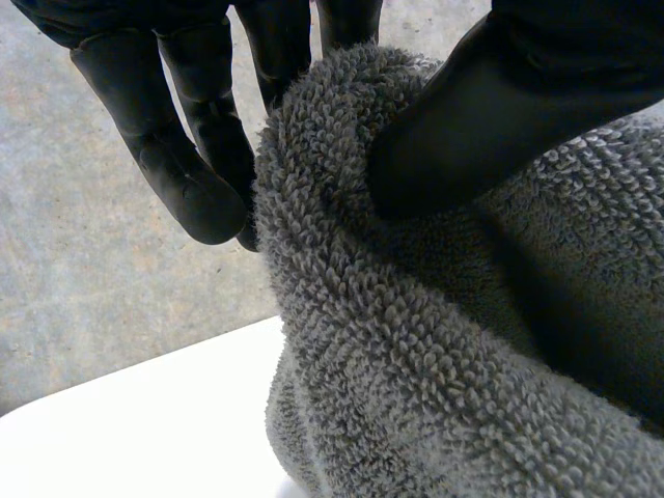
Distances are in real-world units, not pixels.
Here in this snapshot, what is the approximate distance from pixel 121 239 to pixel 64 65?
250 mm

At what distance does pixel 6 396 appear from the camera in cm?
57.7

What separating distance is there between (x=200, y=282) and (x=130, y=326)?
12.2 centimetres

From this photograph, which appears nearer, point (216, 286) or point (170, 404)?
point (170, 404)

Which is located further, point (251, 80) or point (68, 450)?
point (251, 80)

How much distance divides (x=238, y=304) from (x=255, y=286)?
0.04m

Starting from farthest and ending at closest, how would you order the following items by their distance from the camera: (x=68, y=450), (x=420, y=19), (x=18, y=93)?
(x=420, y=19) → (x=18, y=93) → (x=68, y=450)

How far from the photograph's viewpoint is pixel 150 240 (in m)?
0.61

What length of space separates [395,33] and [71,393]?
0.75 meters

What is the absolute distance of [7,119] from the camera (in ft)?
1.79

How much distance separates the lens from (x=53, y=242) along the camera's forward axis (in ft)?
1.89

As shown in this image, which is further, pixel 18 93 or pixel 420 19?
pixel 420 19

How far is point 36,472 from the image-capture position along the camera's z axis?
1.200ft

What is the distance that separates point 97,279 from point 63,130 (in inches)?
8.50

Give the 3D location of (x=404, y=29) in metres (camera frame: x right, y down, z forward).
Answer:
(0.120, -0.375, 0.680)

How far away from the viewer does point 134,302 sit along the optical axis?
613 mm

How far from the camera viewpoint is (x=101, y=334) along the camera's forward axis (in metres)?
0.60

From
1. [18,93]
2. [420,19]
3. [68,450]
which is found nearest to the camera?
[68,450]

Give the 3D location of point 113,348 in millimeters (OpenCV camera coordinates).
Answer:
(-331, 145, 611)

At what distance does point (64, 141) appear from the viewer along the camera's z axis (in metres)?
0.57

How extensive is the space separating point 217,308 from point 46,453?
0.946 ft

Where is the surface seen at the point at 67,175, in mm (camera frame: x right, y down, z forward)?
(-376, -109, 573)

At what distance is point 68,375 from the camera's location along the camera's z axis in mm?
598
